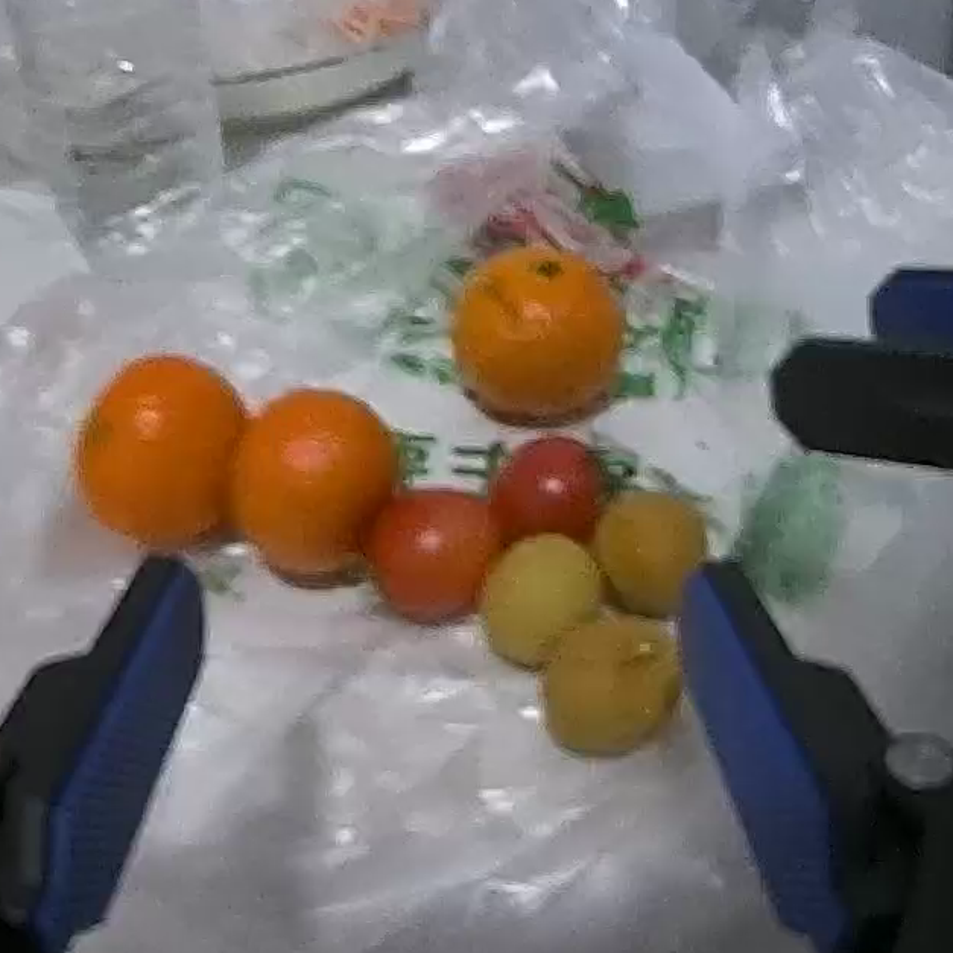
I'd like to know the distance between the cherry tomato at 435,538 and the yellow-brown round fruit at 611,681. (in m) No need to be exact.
It comes to 0.05 metres.
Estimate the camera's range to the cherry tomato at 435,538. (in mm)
It's roughly 185 millimetres from the lens.
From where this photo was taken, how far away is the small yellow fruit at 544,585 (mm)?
It's roughly 175 millimetres from the lens.
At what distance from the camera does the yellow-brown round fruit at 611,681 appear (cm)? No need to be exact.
Close to 15 centimetres.
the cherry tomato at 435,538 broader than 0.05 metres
no
